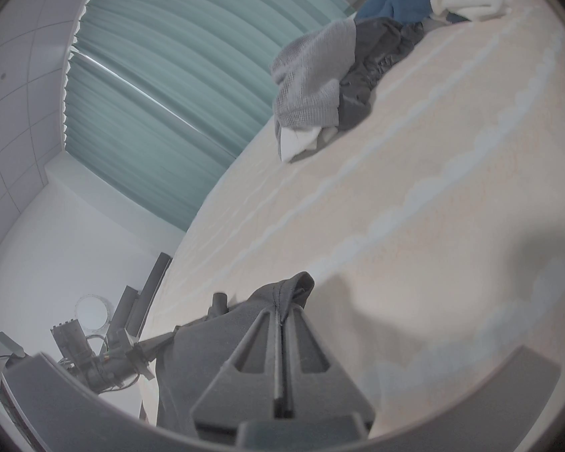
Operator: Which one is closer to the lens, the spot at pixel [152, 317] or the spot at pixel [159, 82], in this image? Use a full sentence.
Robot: Comparing the spot at pixel [152, 317] and the spot at pixel [159, 82], the smaller distance from the camera belongs to the spot at pixel [152, 317].
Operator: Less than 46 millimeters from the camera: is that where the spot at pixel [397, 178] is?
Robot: No
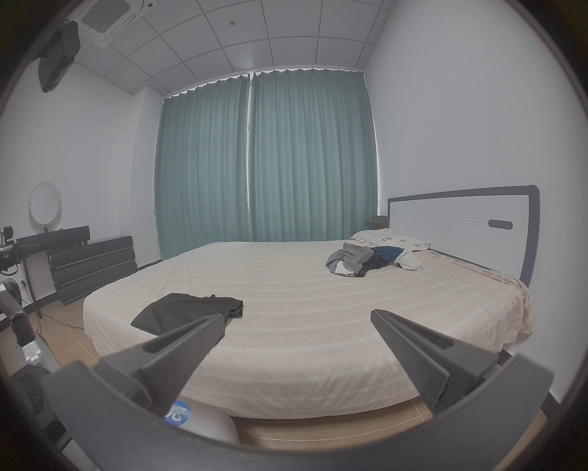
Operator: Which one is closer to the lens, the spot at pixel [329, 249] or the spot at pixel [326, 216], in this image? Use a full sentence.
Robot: Comparing the spot at pixel [329, 249] and the spot at pixel [326, 216], the smaller distance from the camera belongs to the spot at pixel [329, 249].
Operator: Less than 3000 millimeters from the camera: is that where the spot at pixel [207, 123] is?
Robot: Yes
